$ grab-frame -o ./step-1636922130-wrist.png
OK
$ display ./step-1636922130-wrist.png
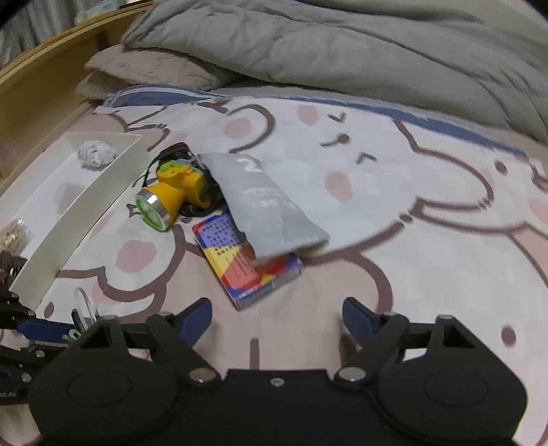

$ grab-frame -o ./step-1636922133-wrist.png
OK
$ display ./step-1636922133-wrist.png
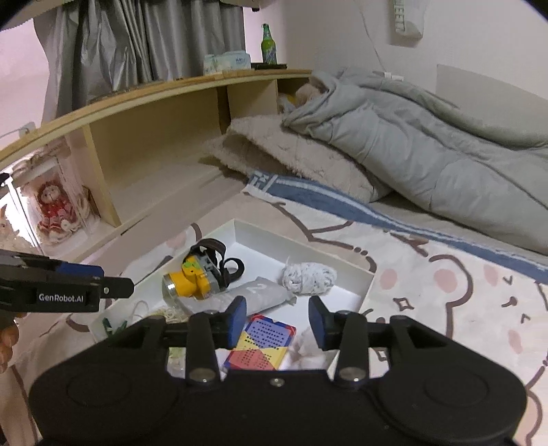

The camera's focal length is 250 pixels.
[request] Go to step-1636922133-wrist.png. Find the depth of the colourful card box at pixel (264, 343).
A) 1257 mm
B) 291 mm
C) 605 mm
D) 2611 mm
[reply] B
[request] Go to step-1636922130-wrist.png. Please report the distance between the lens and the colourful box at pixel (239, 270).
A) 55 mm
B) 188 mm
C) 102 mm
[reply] B
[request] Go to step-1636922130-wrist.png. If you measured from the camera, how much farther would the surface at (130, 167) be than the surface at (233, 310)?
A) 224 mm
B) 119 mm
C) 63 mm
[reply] B
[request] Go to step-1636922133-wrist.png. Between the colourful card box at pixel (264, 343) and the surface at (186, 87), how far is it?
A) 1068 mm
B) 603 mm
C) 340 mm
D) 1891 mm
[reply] B
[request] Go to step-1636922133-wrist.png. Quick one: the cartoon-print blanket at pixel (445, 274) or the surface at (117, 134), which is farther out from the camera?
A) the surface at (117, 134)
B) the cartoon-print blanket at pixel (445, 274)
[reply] A
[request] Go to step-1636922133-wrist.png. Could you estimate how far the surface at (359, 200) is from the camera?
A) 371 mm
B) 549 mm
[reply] B
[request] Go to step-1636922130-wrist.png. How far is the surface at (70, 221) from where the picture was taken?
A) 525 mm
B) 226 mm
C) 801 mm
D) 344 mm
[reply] B
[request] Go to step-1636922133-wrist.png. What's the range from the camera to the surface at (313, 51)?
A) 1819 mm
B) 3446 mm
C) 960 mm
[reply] C
